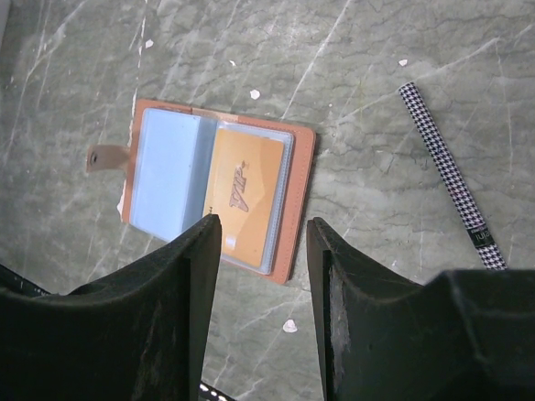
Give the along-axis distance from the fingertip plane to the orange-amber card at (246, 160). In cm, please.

8

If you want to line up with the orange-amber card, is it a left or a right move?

left

